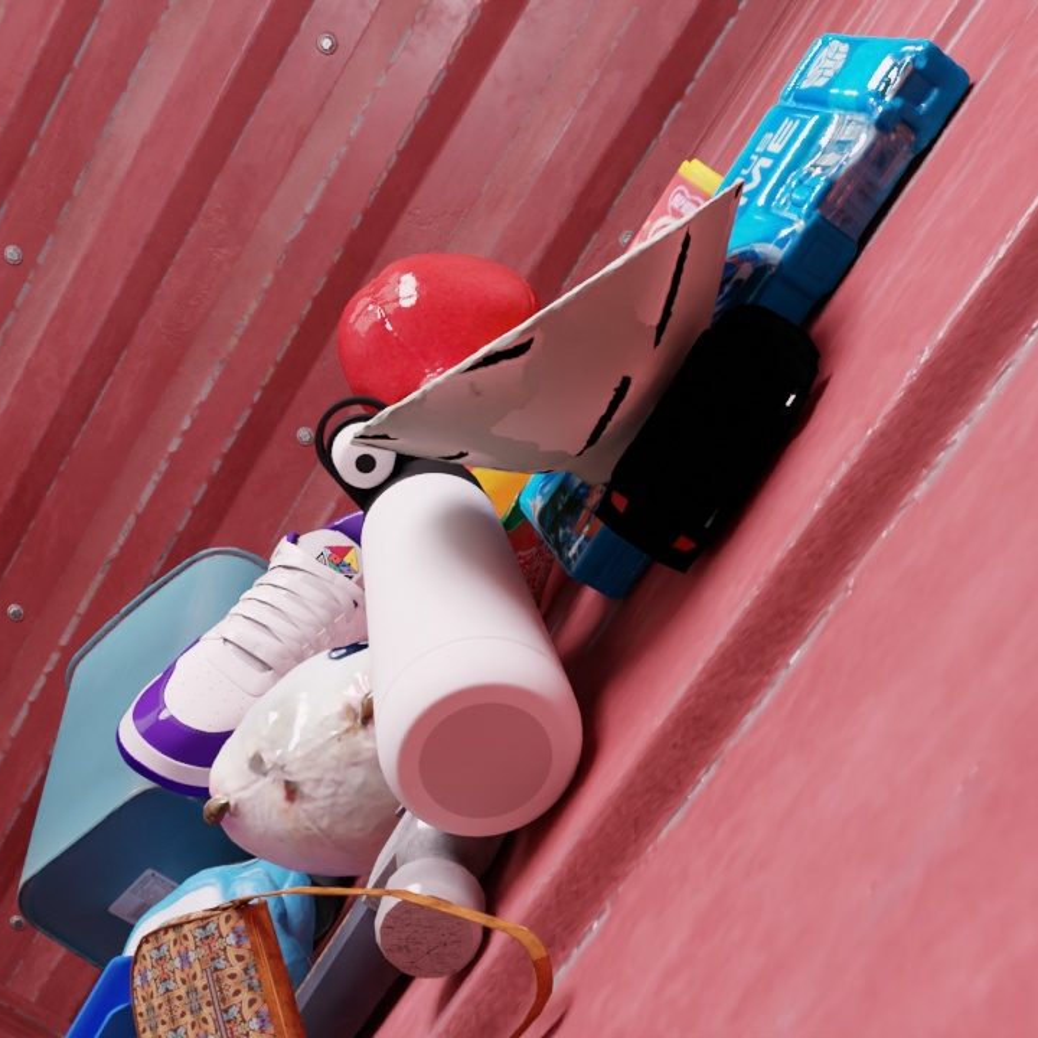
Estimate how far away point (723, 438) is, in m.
0.43
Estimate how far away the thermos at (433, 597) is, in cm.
52.5
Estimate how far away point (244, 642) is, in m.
0.73
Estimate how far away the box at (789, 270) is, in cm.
58.7
